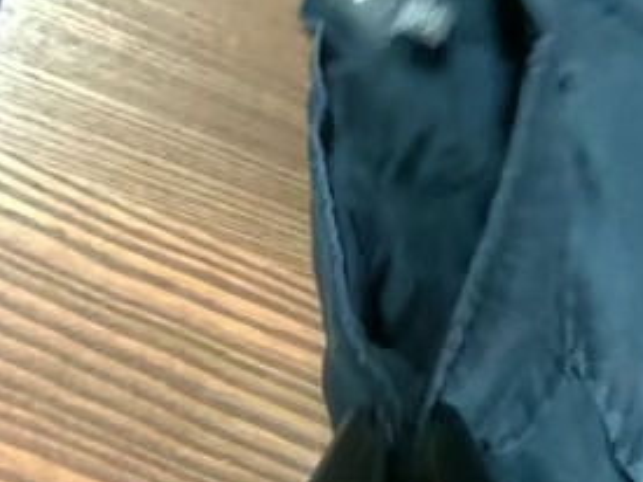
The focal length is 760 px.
what's the real distance the point at (64, 83) to the point at (47, 134)
Reply in plain English.
Answer: About 1.7cm.
Depth reading at the point at (209, 141)? Reply in plain English.
Answer: Roughly 26.4cm from the viewpoint.
What's the z-distance of the point at (475, 59) from the camera? Reply in plain English.
Answer: It's roughly 26.0cm from the lens.
For the log: distance between the point at (213, 214) and the point at (298, 298)? Reply in plain English.
Answer: roughly 4.2cm
The point at (64, 83): more than 40cm from the lens or not?
Answer: no
the camera and the point at (47, 134) less than 30cm apart?
Answer: yes
Say the depth of the point at (620, 15). Reply in plain English.
Answer: Close to 27.4cm.
